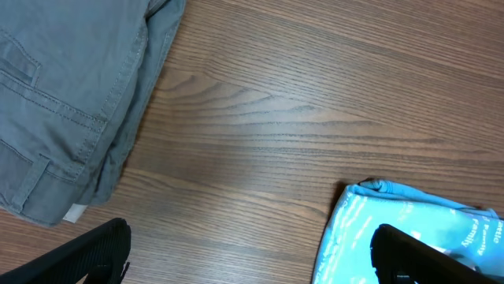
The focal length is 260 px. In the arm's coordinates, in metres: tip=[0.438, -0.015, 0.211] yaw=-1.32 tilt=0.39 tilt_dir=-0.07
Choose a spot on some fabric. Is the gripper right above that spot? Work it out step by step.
Fabric: pixel (84, 48)
Spot straight below the gripper: (229, 155)
Offset right in the image ~ -0.116 m
Offset up in the image ~ 0.097 m
Image right, in the arm's axes = (cos(yaw), sin(yaw)) = (cos(-1.32), sin(-1.32)) = (0.248, -0.969)
Image up, in the arm's axes = (-sin(yaw), cos(yaw)) = (0.969, 0.248)
Move = offset right * image right + offset up * image up = -0.116 * (0.248, -0.969) + 0.097 * (0.969, 0.248) = (0.065, 0.136) m
Target = tip + move = (0.438, -0.015) + (0.065, 0.136) = (0.503, 0.121) m
Distance to move = sqrt(0.065**2 + 0.136**2) = 0.151 m
Lined up (within 0.02 m)? 0.151 >= 0.02, so no
